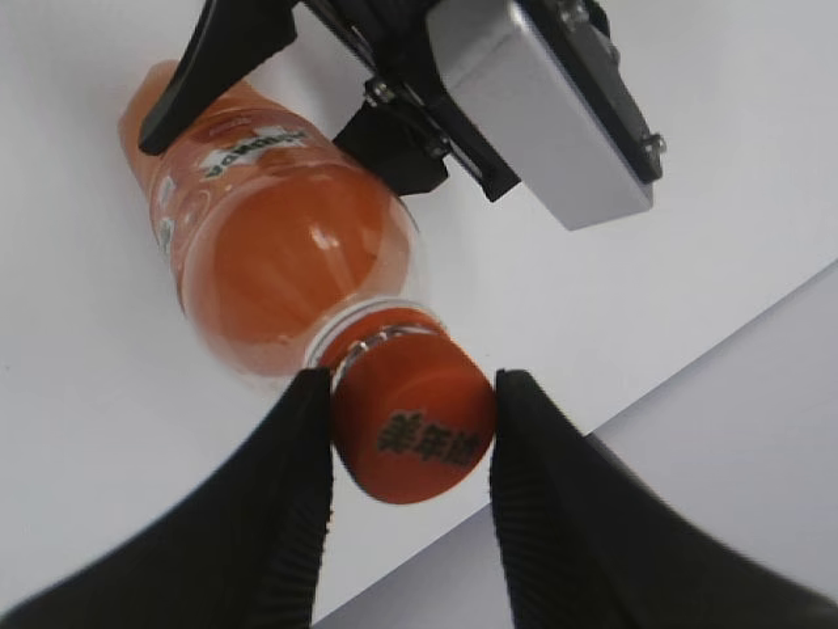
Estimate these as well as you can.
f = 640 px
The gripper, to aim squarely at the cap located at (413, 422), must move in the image up.
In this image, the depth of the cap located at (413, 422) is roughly 0.105 m.
